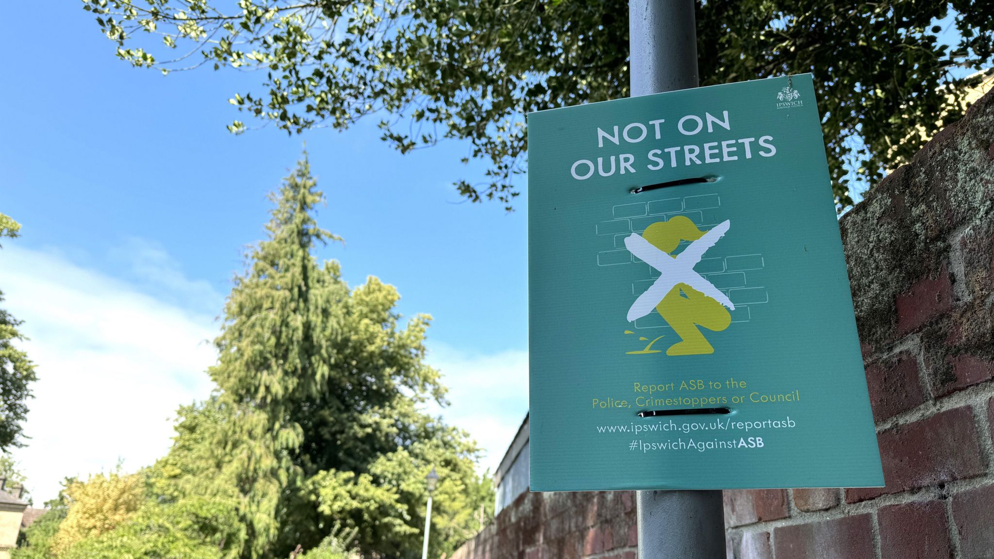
What distance separates the red brick near 926,453 from pixel 700,303? No need to be exact. -> 40 cm
From the camera, how far is the green poster near 692,298? No need to be exact. -> 117 cm
Let me know the depth of the red brick near 926,453. No need to be exact. -> 123 cm
From where the camera sits, does pixel 663,36 lie nearer than pixel 657,423? -> no
Checking: how far is pixel 539,343 from my camera right now? No need to be exact. -> 120 cm
